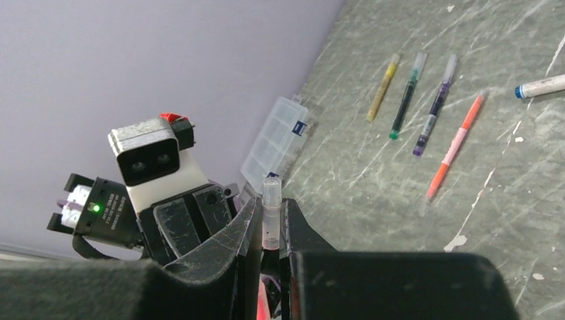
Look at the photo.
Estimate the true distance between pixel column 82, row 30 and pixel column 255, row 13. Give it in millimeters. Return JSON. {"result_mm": 337}
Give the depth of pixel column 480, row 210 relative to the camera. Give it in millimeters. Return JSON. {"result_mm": 361}
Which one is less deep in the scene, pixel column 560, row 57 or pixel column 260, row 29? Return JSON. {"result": "pixel column 560, row 57"}
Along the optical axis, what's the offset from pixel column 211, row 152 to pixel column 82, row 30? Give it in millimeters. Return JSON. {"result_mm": -166}
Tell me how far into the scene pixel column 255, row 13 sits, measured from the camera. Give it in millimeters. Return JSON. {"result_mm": 732}
